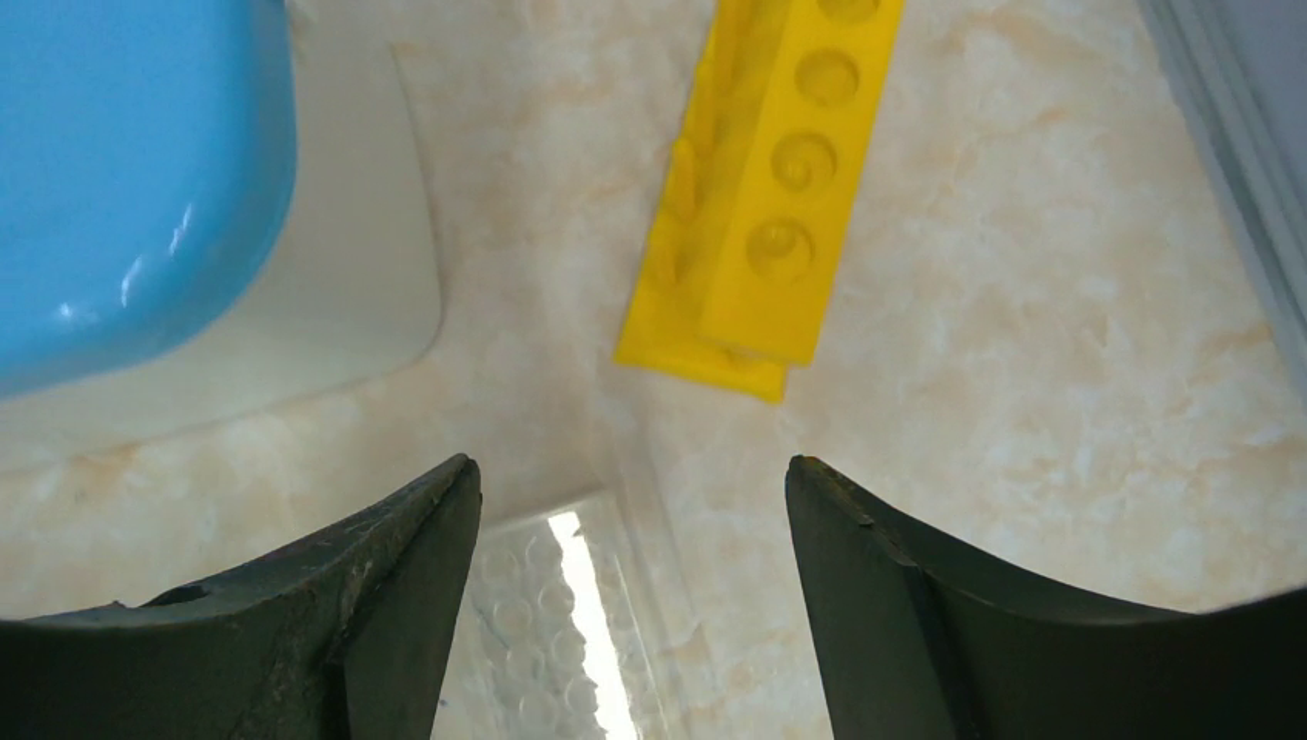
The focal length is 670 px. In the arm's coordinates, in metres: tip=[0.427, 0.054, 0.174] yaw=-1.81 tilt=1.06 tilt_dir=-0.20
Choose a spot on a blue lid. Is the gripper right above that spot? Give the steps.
Blue lid: pixel (147, 100)
Spot straight below the gripper: (667, 486)
Gap right in the picture ≈ -0.097 m
Gap up in the picture ≈ 0.071 m
Picture right, in the arm's axes = (cos(yaw), sin(yaw)) = (cos(-1.81), sin(-1.81)) = (-0.237, -0.972)
Picture up, in the arm's axes = (-sin(yaw), cos(yaw)) = (0.972, -0.237)
Move = gap right × picture right + gap up × picture up = -0.097 × (-0.237, -0.972) + 0.071 × (0.972, -0.237) = (0.092, 0.077) m
New position = tip + move = (0.427, 0.054) + (0.092, 0.077) = (0.519, 0.131) m
Distance to move = √(0.092² + 0.077²) = 0.120 m
Lined up (within 0.02 m)? 0.120 ≥ 0.02, so no
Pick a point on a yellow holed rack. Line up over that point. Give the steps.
Yellow holed rack: pixel (769, 150)
Spot straight below the gripper: (667, 486)
Gap right in the picture ≈ 0.039 m
Gap up in the picture ≈ 0.108 m
Picture right, in the arm's axes = (cos(yaw), sin(yaw)) = (cos(-1.81), sin(-1.81)) = (-0.237, -0.972)
Picture up, in the arm's axes = (-sin(yaw), cos(yaw)) = (0.972, -0.237)
Move = gap right × picture right + gap up × picture up = 0.039 × (-0.237, -0.972) + 0.108 × (0.972, -0.237) = (0.096, -0.064) m
New position = tip + move = (0.427, 0.054) + (0.096, -0.064) = (0.523, -0.010) m
Distance to move = √(0.096² + (-0.064)²) = 0.115 m
Lined up already (within 0.02 m)? 0.115 ≥ 0.02, so no
